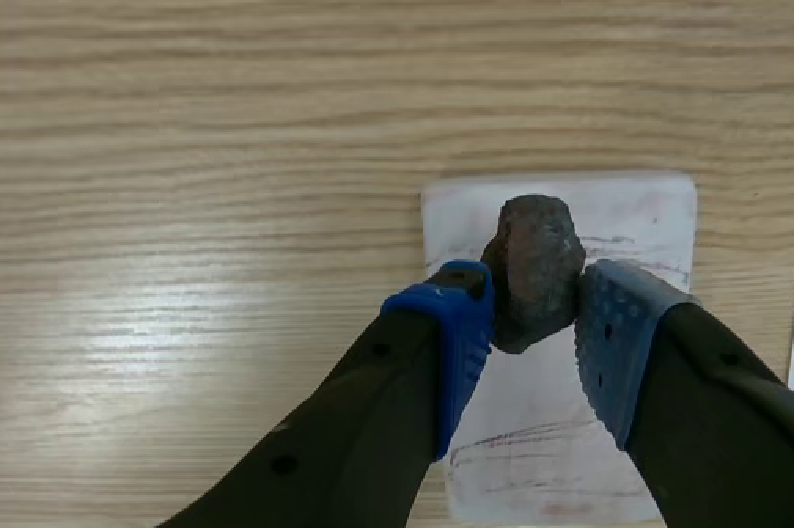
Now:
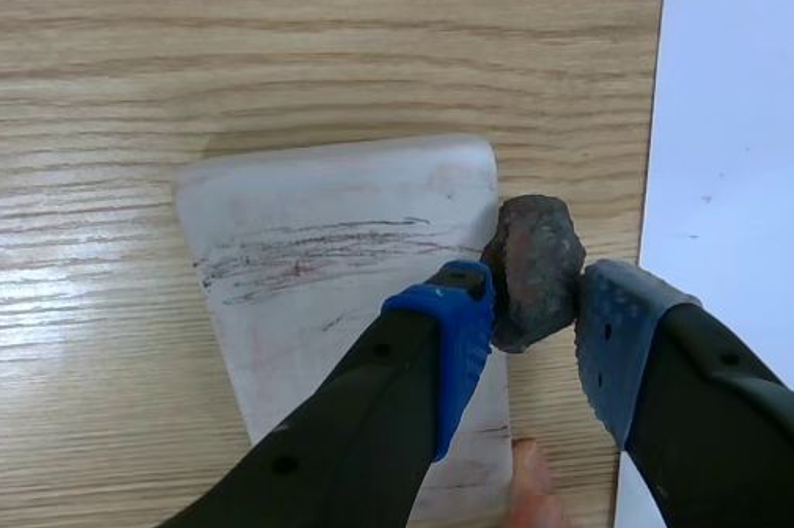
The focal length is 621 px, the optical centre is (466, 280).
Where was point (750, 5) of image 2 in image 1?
out of view
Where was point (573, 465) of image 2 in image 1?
hidden
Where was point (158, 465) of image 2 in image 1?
hidden
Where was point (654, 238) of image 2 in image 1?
out of view
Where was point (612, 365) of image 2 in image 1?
on the gripper
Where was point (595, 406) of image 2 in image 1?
on the gripper
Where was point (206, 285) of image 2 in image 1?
hidden
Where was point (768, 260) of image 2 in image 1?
out of view
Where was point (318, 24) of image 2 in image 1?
[534, 83]
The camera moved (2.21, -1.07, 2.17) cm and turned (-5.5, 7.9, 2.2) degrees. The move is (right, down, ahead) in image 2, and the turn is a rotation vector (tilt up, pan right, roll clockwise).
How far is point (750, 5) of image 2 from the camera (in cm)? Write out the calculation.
Match in image 1: out of view, so can't triangulate
Depth by eye ≈ 11.8 cm
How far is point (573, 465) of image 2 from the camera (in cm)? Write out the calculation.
Match in image 1: hidden, so can't triangulate
Depth by eye ≈ 17.7 cm
